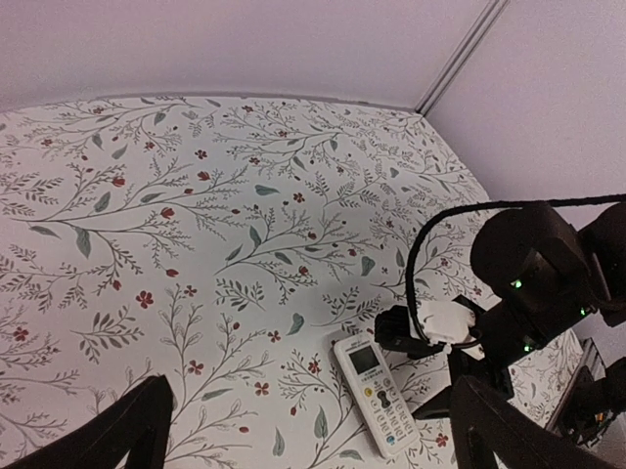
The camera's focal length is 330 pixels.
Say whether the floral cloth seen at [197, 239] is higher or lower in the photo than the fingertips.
Higher
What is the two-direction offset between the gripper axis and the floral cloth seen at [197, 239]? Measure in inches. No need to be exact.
Left by 5 inches, down by 3 inches
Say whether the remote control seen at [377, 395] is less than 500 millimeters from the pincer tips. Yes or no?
Yes
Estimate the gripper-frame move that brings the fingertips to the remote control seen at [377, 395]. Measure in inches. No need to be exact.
Right by 2 inches, down by 7 inches, forward by 5 inches
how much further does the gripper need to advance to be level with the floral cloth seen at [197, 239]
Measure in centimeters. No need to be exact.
24 centimeters
